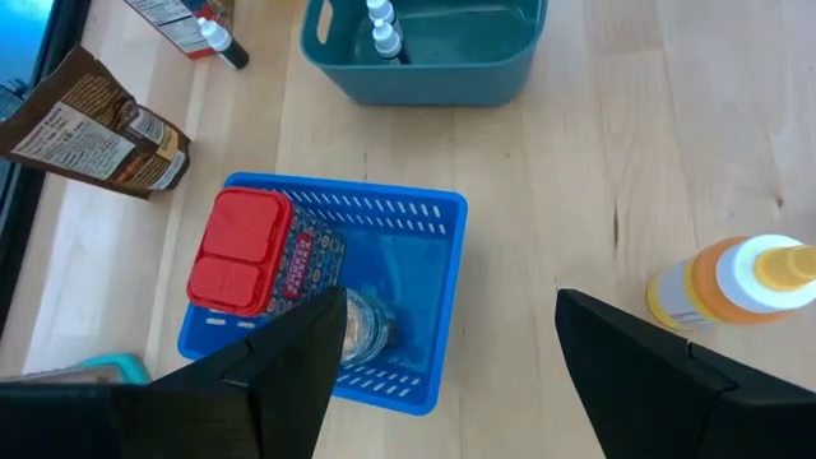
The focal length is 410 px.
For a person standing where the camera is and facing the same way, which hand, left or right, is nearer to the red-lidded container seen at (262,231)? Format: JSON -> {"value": "left"}
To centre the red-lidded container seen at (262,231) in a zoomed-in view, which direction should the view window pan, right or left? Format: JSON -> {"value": "left"}
